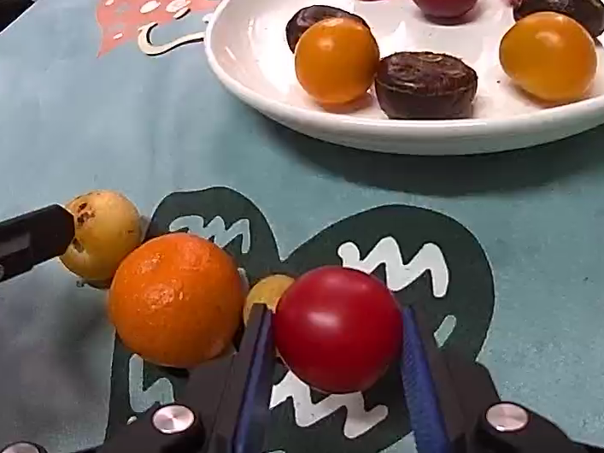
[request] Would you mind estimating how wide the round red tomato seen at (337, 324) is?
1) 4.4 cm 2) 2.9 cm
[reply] 2)
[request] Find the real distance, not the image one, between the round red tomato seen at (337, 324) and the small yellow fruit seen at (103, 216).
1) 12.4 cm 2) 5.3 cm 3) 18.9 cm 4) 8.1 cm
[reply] 1)
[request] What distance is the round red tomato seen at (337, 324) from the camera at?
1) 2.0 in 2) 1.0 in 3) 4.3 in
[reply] 3)
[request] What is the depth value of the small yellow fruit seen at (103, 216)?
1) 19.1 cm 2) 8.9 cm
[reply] 1)
